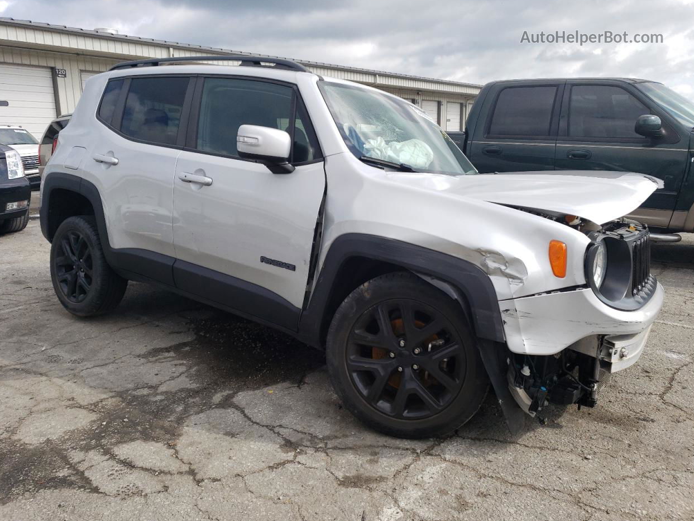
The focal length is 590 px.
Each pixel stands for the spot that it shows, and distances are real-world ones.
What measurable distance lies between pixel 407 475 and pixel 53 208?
3649mm

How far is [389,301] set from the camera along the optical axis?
274cm

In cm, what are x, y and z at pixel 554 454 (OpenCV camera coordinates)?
(95, 89, 270)

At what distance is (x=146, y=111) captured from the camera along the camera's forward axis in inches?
159

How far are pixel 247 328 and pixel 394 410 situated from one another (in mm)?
1914

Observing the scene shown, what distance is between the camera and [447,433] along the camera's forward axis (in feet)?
8.99

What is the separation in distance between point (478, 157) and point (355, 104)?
385 cm

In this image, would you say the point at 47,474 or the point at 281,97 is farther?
the point at 281,97

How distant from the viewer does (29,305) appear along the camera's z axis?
5.03 m

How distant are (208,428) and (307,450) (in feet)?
1.81

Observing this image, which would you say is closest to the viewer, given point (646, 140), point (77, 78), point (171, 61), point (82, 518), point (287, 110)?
point (82, 518)

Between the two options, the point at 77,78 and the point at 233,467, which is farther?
the point at 77,78

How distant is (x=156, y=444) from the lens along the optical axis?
2777 millimetres

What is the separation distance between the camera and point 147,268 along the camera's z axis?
395 centimetres

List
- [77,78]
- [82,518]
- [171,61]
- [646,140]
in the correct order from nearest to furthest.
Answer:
[82,518] → [171,61] → [646,140] → [77,78]

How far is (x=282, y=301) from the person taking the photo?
3.19m

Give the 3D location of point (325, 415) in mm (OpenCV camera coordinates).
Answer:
(-111, 809, 3091)

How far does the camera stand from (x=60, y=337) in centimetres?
423

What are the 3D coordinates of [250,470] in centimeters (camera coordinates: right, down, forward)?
(-42, 92, 257)

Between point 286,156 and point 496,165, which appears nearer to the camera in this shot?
point 286,156

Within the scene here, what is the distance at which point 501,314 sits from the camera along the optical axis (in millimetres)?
2425

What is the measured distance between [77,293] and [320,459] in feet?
9.19

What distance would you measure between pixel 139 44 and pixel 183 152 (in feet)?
48.3
